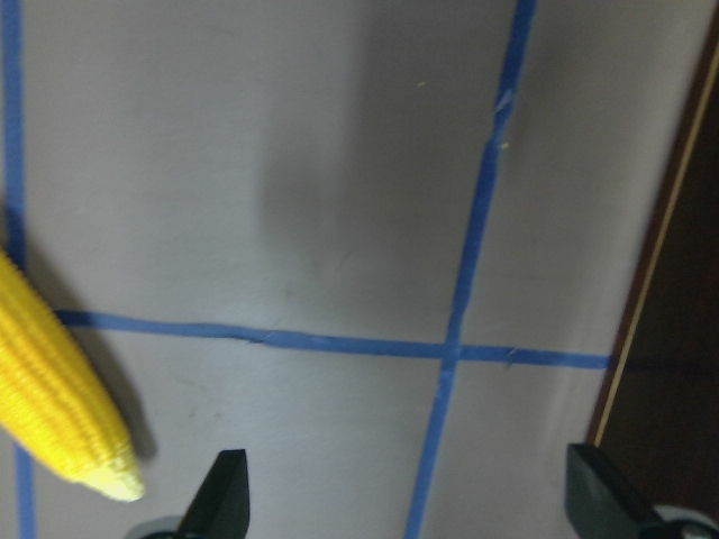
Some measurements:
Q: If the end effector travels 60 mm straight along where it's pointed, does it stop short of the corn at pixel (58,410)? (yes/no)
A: yes
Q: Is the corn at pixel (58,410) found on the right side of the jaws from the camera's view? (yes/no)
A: no
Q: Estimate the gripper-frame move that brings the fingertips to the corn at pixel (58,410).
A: 161 mm left, then 21 mm down, then 91 mm forward
